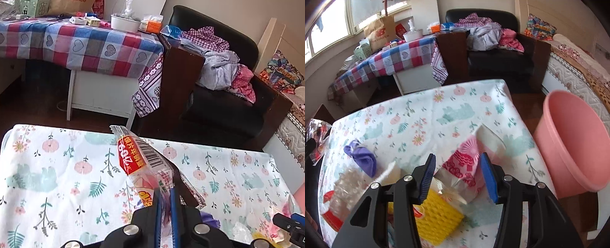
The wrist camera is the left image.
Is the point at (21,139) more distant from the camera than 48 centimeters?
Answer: no
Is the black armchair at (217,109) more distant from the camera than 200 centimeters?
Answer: no
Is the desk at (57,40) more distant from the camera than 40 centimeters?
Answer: yes
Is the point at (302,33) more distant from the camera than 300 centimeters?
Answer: no
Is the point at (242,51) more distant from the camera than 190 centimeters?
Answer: no
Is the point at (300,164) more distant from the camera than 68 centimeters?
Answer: yes
